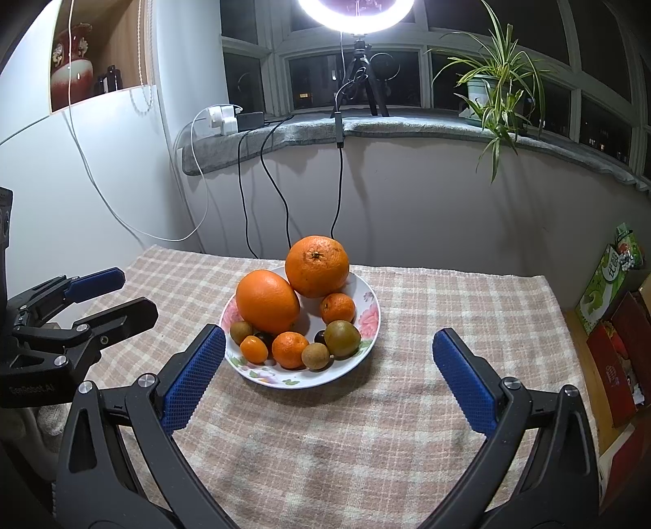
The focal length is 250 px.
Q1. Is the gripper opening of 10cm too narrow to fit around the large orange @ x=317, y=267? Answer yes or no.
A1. No

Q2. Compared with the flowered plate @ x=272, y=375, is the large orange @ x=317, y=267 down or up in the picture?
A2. up

